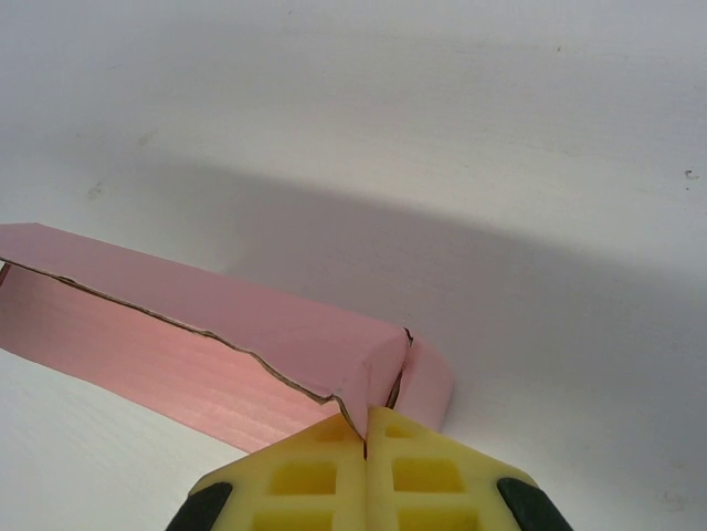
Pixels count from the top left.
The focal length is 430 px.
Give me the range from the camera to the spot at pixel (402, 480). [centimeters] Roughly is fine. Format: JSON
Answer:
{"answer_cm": 7}
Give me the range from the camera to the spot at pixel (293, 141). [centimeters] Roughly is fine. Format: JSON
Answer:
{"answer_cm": 27}
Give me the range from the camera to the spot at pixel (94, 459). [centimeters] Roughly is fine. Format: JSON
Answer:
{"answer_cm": 24}
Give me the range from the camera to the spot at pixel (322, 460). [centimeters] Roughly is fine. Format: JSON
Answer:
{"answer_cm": 7}
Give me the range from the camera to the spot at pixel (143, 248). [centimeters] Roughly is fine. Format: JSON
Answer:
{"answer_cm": 28}
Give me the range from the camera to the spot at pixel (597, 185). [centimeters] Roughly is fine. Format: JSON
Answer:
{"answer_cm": 20}
